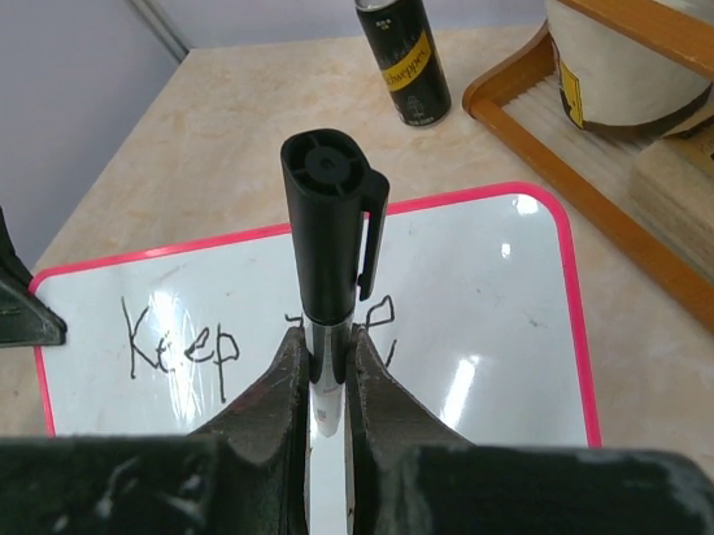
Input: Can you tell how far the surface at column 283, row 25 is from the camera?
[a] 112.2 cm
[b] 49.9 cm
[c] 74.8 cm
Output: [c]
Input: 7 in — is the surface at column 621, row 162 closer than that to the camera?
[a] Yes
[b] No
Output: [b]
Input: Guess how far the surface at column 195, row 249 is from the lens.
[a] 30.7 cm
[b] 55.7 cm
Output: [a]
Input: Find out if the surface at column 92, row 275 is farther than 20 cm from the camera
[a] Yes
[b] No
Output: [a]
